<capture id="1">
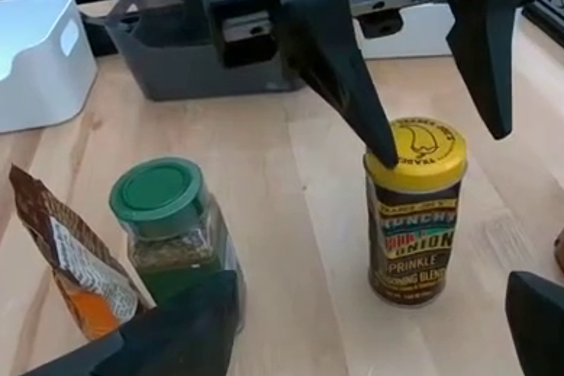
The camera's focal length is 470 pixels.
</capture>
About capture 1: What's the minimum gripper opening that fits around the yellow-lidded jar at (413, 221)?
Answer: 4.4 centimetres
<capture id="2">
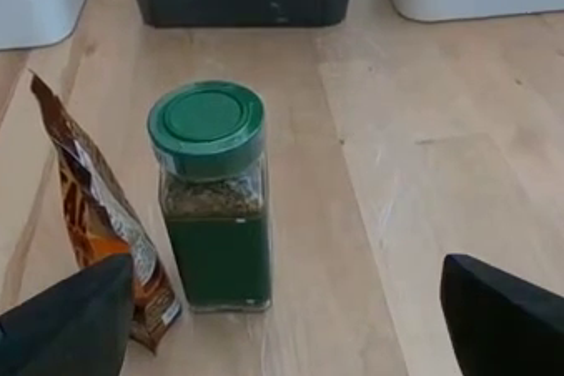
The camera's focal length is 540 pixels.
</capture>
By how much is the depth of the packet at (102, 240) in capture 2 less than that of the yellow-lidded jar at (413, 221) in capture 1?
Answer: 3.6 centimetres
